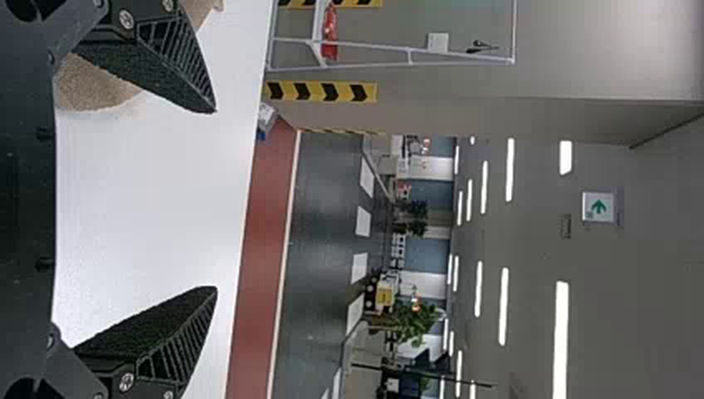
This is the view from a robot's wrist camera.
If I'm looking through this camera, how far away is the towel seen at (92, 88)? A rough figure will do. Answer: 33 cm
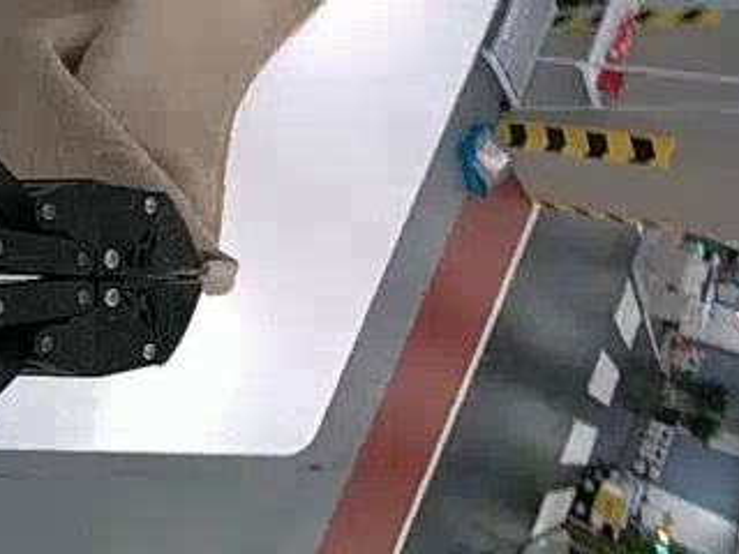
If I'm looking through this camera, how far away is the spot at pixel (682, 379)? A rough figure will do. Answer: 1244 cm
